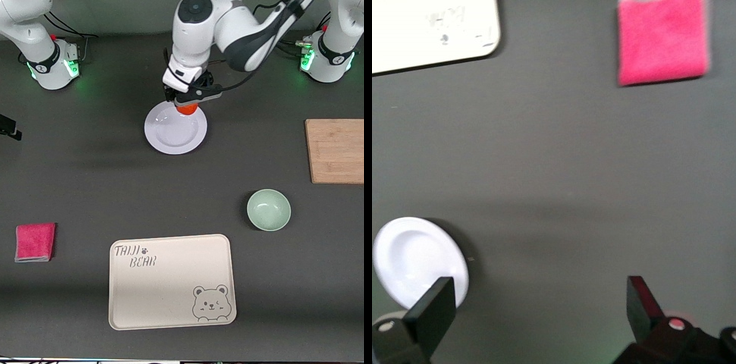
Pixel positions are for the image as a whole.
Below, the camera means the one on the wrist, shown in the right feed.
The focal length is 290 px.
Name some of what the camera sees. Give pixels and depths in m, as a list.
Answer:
- plate (416, 261): 0.621 m

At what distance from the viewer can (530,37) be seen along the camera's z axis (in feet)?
1.543

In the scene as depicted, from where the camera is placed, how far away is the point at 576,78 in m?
0.465

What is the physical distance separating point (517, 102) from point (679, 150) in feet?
0.896

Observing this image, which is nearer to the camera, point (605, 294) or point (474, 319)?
point (605, 294)

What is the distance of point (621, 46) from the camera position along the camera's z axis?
42.5 centimetres

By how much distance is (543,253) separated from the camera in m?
0.551

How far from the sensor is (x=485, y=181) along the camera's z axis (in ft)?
1.806

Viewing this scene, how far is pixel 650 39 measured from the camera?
0.413m

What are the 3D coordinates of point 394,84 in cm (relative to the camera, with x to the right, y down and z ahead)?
(-30.5, -18.6, 55.7)

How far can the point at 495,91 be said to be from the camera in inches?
19.89

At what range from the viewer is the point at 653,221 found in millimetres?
485

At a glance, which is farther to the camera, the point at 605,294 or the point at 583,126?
the point at 605,294

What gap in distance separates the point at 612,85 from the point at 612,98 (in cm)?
1.8

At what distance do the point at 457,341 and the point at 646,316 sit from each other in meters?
0.678

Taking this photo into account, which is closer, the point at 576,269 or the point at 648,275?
the point at 648,275

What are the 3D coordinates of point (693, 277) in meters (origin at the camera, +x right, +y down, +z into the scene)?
(0.233, 0.159, 0.487)

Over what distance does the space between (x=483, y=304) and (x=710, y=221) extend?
1.533 feet
